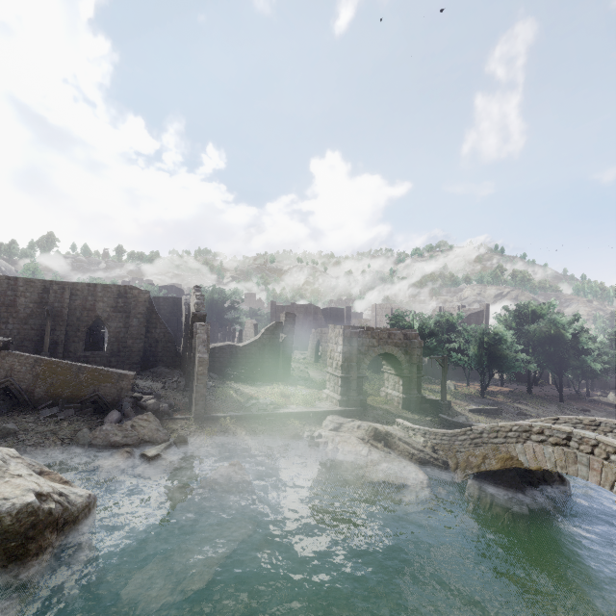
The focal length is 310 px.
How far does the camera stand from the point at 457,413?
26.4 m

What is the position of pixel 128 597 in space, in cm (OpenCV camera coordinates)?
(-510, 822, 876)

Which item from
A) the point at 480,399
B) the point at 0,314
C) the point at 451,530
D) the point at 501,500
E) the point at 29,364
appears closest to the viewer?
the point at 451,530

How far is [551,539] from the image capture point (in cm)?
1296

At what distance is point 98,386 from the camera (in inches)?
679

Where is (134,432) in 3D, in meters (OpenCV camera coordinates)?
(-8.48, 6.09, 15.04)

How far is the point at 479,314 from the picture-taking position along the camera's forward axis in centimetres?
5591

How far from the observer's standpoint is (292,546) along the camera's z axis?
11445mm

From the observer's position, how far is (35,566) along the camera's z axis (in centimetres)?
776

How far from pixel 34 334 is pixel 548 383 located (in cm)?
7846

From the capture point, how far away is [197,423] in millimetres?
18141

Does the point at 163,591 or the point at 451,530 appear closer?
the point at 163,591

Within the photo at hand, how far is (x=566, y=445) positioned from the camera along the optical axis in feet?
37.9

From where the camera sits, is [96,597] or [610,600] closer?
[96,597]

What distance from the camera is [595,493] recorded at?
16.8m

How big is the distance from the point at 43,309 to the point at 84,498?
2092cm

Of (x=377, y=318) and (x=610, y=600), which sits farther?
(x=377, y=318)

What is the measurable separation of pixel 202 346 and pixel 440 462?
15.0 metres

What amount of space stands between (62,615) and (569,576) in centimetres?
1608

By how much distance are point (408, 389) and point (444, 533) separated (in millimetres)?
13090

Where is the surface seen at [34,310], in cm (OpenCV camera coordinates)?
(-2116, 19, 2380)

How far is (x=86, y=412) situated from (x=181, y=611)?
12028 millimetres

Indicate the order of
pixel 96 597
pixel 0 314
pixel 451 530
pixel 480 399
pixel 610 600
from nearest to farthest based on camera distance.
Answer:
pixel 96 597, pixel 610 600, pixel 451 530, pixel 0 314, pixel 480 399
